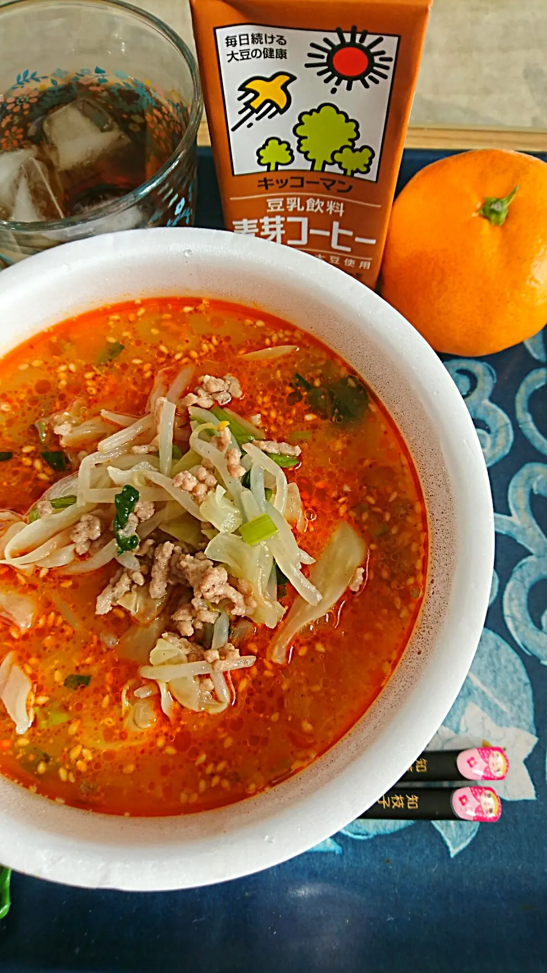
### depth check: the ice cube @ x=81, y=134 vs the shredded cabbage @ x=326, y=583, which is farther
ice cube

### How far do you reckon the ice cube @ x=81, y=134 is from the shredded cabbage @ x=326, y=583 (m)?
0.193

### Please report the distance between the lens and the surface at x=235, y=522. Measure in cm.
26.4

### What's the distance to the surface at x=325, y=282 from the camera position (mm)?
275

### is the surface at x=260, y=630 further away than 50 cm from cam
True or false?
False.

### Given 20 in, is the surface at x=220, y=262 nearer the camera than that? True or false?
True.

